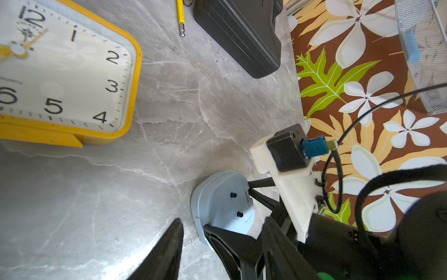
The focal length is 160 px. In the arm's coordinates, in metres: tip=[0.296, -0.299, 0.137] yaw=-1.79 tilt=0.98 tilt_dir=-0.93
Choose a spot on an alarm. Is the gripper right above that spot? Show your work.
Alarm: pixel (217, 193)
Where the gripper would land: (147, 202)
Offset right in the picture ≈ 0.074 m
Offset up in the picture ≈ 0.006 m
Picture right, in the arm's axes = (cos(yaw), sin(yaw)) = (cos(-1.79), sin(-1.79)) = (-0.217, -0.976)
Picture up, in the arm's axes = (-sin(yaw), cos(yaw)) = (0.976, -0.217)
Move = offset right · picture right + offset up · picture up = 0.074 · (-0.217, -0.976) + 0.006 · (0.976, -0.217) = (-0.010, -0.074) m
New position = tip + move = (0.296, -0.299) + (-0.010, -0.074) = (0.286, -0.373) m
Distance to move = √((-0.010)² + (-0.074)²) = 0.075 m
Lined up (within 0.02 m)? 0.075 ≥ 0.02, so no
